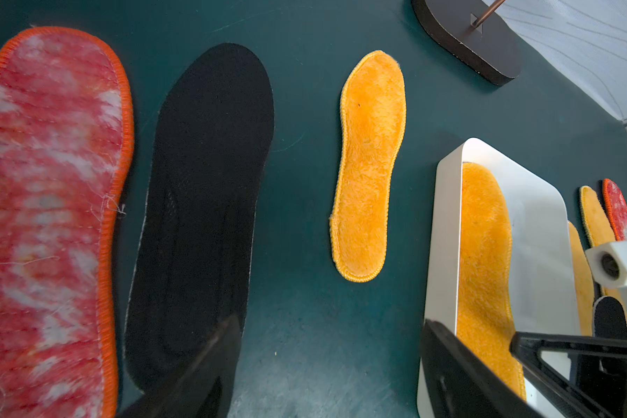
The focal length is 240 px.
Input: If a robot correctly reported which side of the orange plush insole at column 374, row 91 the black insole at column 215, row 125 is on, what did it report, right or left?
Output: left
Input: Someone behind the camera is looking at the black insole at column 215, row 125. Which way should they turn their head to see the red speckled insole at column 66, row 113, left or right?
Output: left
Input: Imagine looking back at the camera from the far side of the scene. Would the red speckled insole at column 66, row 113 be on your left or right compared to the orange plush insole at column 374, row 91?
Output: right
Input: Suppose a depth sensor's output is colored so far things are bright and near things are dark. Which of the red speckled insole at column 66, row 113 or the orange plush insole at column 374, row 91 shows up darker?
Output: the red speckled insole
